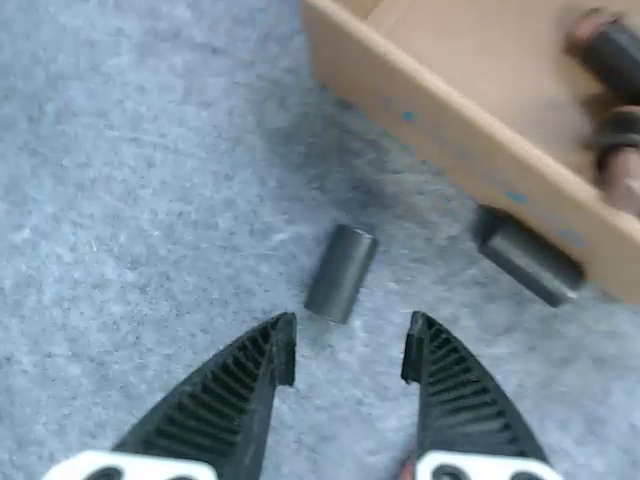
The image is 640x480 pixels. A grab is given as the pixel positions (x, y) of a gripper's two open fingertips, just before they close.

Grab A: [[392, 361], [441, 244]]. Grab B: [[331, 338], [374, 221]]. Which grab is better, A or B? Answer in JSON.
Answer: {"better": "B", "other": "misses"}

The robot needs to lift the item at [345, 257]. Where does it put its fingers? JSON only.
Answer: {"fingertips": [[293, 255], [390, 294]]}

